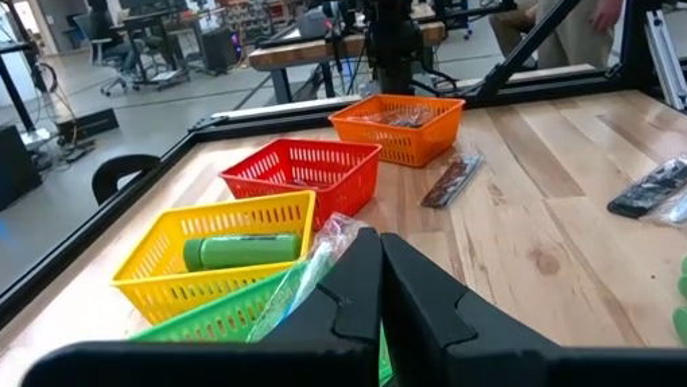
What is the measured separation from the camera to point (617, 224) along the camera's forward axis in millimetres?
409

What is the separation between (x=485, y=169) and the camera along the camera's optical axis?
55.6cm

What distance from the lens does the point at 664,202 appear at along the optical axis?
0.418 meters

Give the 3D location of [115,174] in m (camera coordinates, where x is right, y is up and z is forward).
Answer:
(-0.364, 0.030, 0.687)

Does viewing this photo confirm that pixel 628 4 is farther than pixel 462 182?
Yes

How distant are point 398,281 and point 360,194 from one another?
0.428 metres

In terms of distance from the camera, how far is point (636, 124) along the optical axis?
60.3 cm

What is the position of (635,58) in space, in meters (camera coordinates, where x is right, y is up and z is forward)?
(0.479, 0.222, 0.713)

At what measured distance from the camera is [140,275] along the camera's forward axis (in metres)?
0.389

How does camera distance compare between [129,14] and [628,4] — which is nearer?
[628,4]

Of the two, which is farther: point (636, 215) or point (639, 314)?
point (636, 215)

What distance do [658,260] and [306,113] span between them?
661 mm

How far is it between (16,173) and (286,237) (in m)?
3.965

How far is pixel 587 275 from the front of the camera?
1.169 feet

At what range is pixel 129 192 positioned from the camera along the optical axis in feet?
2.125

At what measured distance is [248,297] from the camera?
308mm

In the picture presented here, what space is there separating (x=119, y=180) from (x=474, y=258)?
574mm

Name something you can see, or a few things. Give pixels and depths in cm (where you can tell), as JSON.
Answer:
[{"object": "clear tube", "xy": [307, 269]}, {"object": "green bottle", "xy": [241, 251], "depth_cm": 38.4}]
